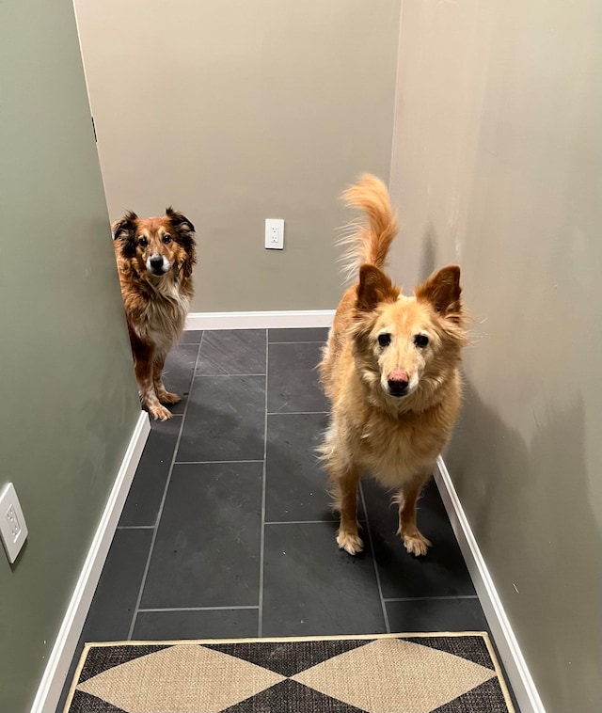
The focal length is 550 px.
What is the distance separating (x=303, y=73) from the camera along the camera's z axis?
243 centimetres

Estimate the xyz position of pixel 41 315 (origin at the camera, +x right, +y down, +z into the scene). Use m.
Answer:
(-0.60, -0.10, 1.29)

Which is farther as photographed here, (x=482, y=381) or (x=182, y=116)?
(x=182, y=116)

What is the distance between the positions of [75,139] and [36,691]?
4.44ft

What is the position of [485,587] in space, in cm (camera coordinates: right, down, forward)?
(50, 62, 149)

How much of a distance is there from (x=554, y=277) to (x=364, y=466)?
0.74 metres

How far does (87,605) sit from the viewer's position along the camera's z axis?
1506mm

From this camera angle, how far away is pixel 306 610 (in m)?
1.52

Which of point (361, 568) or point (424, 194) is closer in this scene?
point (361, 568)

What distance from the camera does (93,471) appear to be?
5.32 ft

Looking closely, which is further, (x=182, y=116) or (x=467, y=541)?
(x=182, y=116)

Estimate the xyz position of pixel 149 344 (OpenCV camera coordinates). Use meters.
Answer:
(-0.62, -0.05, 2.24)

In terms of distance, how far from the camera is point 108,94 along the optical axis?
2.43m

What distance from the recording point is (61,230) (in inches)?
55.1

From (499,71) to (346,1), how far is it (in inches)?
51.3

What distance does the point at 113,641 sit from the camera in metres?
1.44

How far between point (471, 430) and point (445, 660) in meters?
0.61

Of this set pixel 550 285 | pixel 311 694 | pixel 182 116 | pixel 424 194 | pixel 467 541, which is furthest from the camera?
pixel 182 116

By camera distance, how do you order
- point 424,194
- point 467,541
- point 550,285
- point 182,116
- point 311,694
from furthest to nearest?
point 182,116
point 424,194
point 467,541
point 311,694
point 550,285

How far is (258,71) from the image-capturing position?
2.42 metres

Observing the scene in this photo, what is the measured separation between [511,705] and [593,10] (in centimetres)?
145

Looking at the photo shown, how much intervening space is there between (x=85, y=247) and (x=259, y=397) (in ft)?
3.53

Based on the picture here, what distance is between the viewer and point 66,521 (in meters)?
1.42
